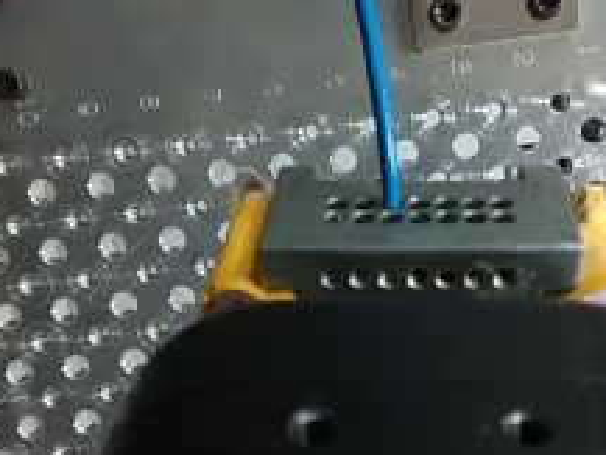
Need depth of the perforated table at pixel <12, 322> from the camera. 11.7 in
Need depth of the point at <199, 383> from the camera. 3.2 in
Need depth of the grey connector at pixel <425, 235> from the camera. 4.4 in
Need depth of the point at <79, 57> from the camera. 11.0 in
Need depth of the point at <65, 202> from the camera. 11.3 in
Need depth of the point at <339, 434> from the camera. 2.8 in
